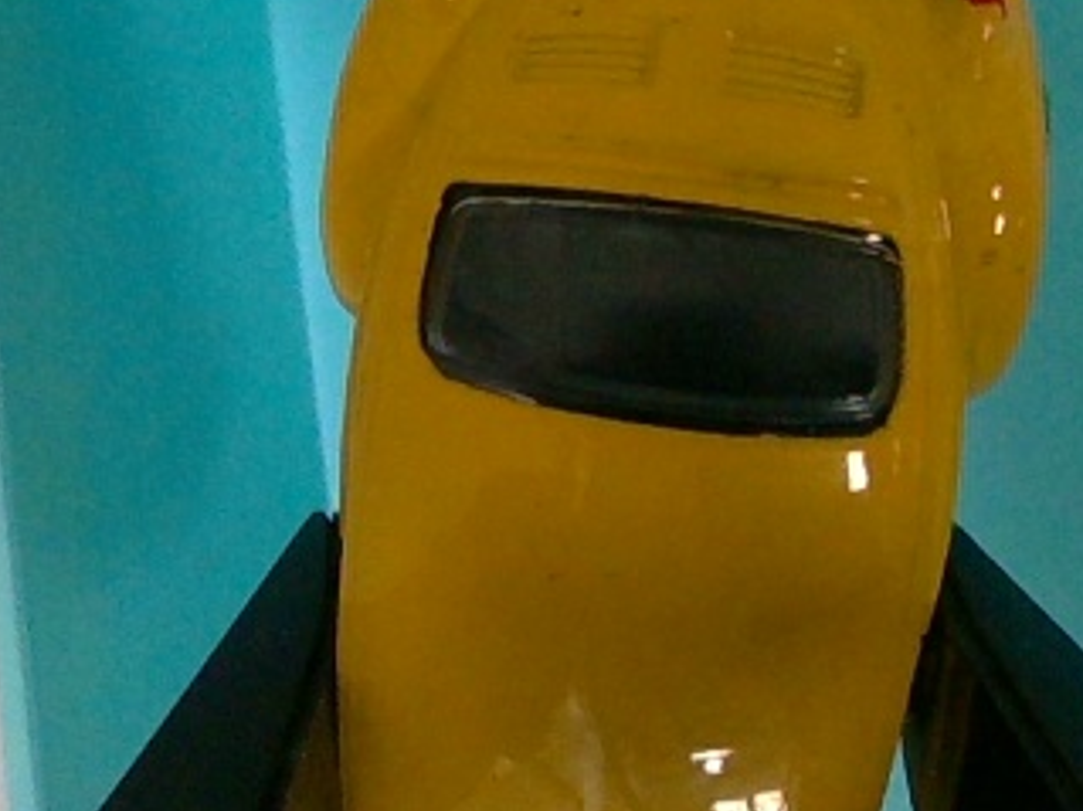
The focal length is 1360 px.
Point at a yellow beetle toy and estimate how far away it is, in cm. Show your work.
Position in the image: (650, 391)
Edge pixels: (347, 415), (962, 415)
Size in pixels = 962 - 347 = 615 px
True size: about 3.5 cm
Distance = focal length * true size / size in pixels = 1360 * 3.5 / 615 = 7.7 cm
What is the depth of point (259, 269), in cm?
27.0
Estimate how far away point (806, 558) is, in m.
0.075
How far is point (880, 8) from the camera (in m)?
0.081
